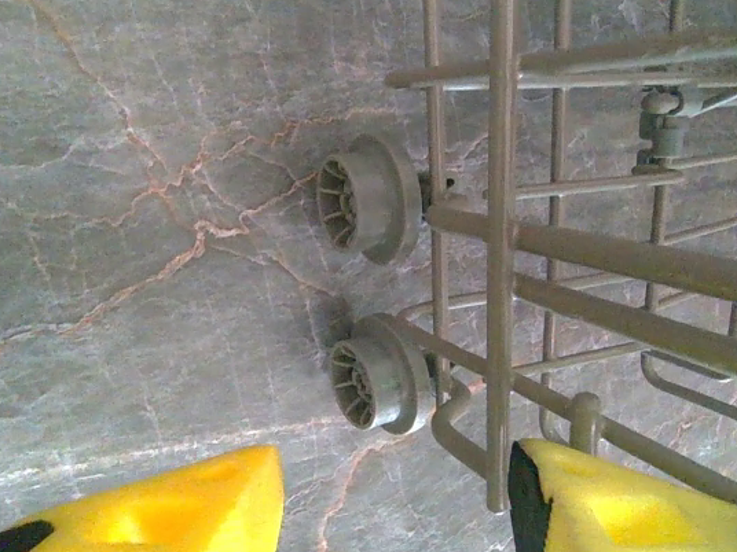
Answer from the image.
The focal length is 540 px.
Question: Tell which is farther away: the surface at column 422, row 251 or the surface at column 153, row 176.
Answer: the surface at column 422, row 251

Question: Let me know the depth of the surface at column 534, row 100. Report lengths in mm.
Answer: 195 mm

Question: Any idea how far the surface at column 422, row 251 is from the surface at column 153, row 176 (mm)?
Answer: 88 mm

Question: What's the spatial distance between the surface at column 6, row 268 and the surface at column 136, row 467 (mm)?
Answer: 62 mm

